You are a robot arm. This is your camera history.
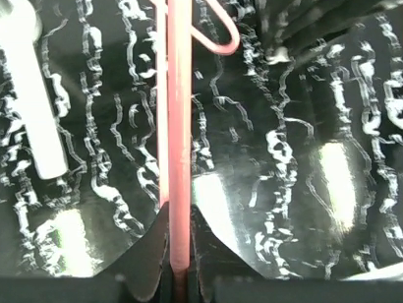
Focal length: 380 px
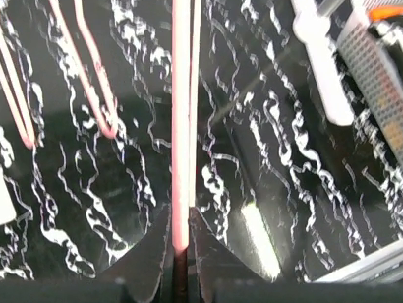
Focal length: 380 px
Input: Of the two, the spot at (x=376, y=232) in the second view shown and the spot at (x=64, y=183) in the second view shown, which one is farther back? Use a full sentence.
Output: Out of the spot at (x=376, y=232) in the second view shown and the spot at (x=64, y=183) in the second view shown, the one further from the camera is the spot at (x=376, y=232) in the second view shown.
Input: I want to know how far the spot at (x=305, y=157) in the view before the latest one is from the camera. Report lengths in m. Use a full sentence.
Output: The estimated depth of the spot at (x=305, y=157) in the view before the latest one from the camera is 0.487 m.
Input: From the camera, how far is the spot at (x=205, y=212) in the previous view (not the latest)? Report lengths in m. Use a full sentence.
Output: The camera depth at the spot at (x=205, y=212) in the previous view (not the latest) is 0.465 m.
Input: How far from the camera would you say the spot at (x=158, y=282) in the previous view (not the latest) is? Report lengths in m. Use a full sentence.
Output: Along the camera's viewing axis, the spot at (x=158, y=282) in the previous view (not the latest) is 0.072 m out.
